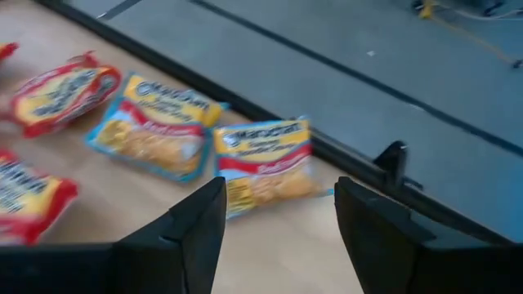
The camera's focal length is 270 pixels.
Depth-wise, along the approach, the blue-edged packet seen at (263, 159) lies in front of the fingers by 0.187 m.
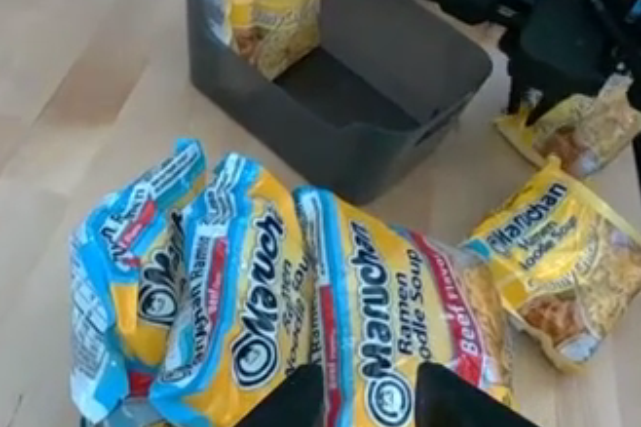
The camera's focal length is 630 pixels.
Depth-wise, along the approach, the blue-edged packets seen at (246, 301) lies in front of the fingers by 0.112 m.
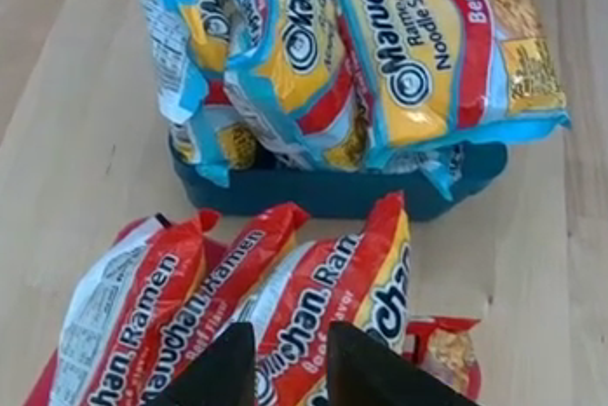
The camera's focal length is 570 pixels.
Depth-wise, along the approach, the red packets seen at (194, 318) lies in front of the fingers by 0.100 m.
